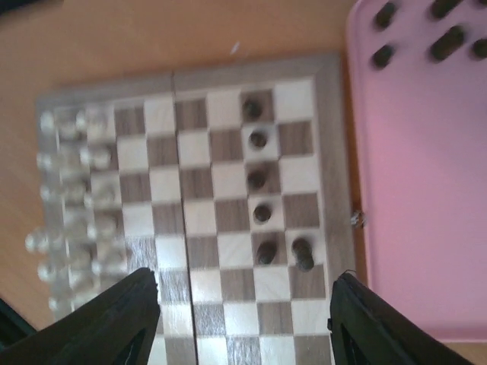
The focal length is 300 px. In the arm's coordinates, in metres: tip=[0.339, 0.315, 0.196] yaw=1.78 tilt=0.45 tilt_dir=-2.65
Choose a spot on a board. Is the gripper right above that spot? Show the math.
Board: pixel (175, 214)
Spot straight below the gripper: (273, 218)
Error right in the picture ≈ -0.088 m
Error up in the picture ≈ 0.001 m
Picture right, in the arm's axes = (cos(yaw), sin(yaw)) = (cos(1.78), sin(1.78)) = (-0.208, 0.978)
Picture up, in the arm's axes = (-sin(yaw), cos(yaw)) = (-0.978, -0.208)
Move = error right · picture right + error up · picture up = -0.088 · (-0.208, 0.978) + 0.001 · (-0.978, -0.208) = (0.017, -0.086) m
Target = tip + move = (0.339, 0.315) + (0.017, -0.086) = (0.356, 0.229) m
Distance to move = √(0.017² + (-0.086)²) = 0.088 m
Lined up (within 0.02 m)? 0.088 ≥ 0.02, so no
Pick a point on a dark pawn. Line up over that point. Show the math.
Dark pawn: pixel (268, 250)
Spot straight below the gripper: (273, 218)
Error right in the picture ≈ -0.004 m
Error up in the picture ≈ -0.027 m
Picture right, in the arm's axes = (cos(yaw), sin(yaw)) = (cos(1.78), sin(1.78)) = (-0.208, 0.978)
Picture up, in the arm's axes = (-sin(yaw), cos(yaw)) = (-0.978, -0.208)
Move = error right · picture right + error up · picture up = -0.004 · (-0.208, 0.978) + (-0.027) · (-0.978, -0.208) = (0.027, 0.002) m
Target = tip + move = (0.339, 0.315) + (0.027, 0.002) = (0.366, 0.317) m
Distance to move = √(0.027² + 0.002²) = 0.027 m
Lined up to begin with (within 0.02 m)? 0.027 ≥ 0.02, so no
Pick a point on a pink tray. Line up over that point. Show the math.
Pink tray: pixel (420, 108)
Spot straight below the gripper: (273, 218)
Error right in the picture ≈ 0.127 m
Error up in the picture ≈ 0.098 m
Picture right, in the arm's axes = (cos(yaw), sin(yaw)) = (cos(1.78), sin(1.78)) = (-0.208, 0.978)
Picture up, in the arm's axes = (-sin(yaw), cos(yaw)) = (-0.978, -0.208)
Move = error right · picture right + error up · picture up = 0.127 · (-0.208, 0.978) + 0.098 · (-0.978, -0.208) = (-0.122, 0.104) m
Target = tip + move = (0.339, 0.315) + (-0.122, 0.104) = (0.217, 0.419) m
Distance to move = √((-0.122)² + 0.104²) = 0.160 m
Lined up to begin with (within 0.02 m)? 0.160 ≥ 0.02, so no
